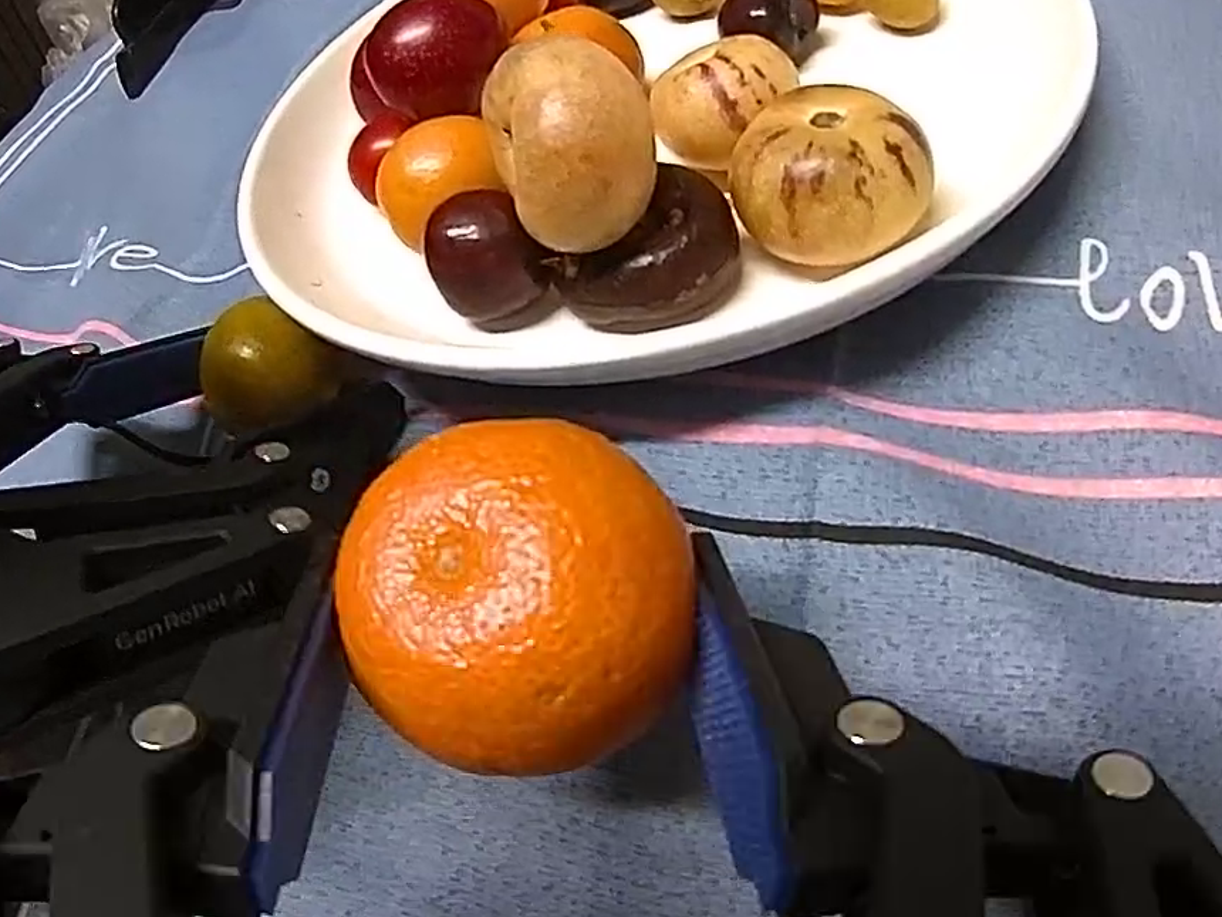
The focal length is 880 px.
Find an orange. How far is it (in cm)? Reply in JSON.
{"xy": [516, 597], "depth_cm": 9.7}
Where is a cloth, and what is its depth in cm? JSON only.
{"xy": [1174, 690], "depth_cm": 10.3}
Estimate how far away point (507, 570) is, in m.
0.10
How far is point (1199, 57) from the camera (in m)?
0.18
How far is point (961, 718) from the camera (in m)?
0.12
